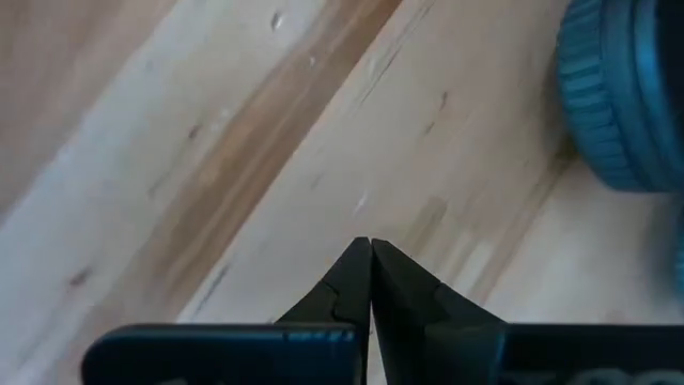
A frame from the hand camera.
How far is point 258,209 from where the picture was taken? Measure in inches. 3.9 in
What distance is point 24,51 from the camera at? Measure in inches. 3.0 in
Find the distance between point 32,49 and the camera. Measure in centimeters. 7.6 cm
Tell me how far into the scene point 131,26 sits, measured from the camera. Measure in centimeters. 8.1 cm
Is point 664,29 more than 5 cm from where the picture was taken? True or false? true
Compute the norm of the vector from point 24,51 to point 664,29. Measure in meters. 0.166 m
